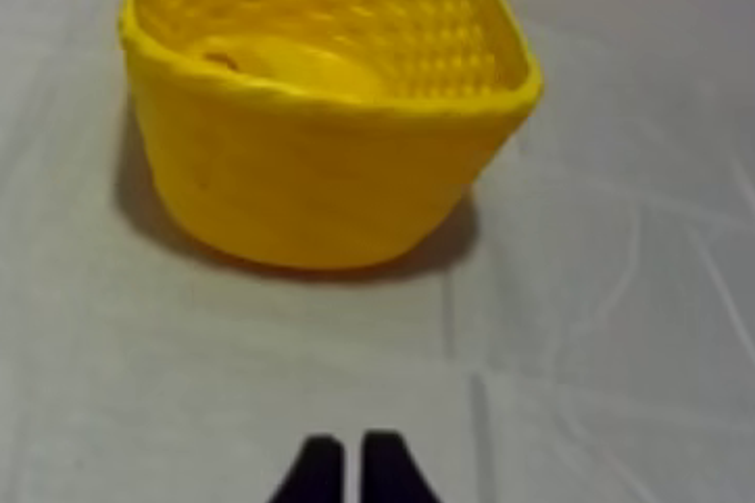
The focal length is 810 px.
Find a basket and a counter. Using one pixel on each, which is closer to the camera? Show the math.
Basket: pixel (307, 190), depth ≈ 31.4 cm
Counter: pixel (747, 376), depth ≈ 40.8 cm
Compare the depths: 31.4 < 40.8
Answer: basket
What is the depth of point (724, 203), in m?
0.521
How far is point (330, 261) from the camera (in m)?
0.355
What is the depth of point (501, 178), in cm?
45.8
